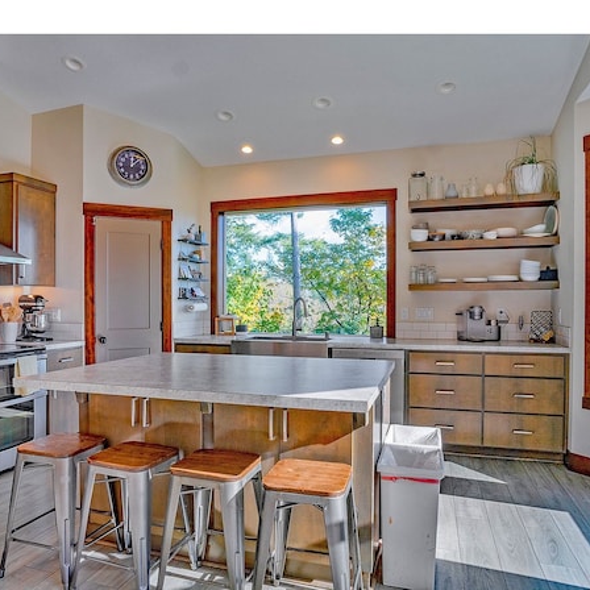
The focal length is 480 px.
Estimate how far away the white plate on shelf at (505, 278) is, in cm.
420.5
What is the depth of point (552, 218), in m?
4.133
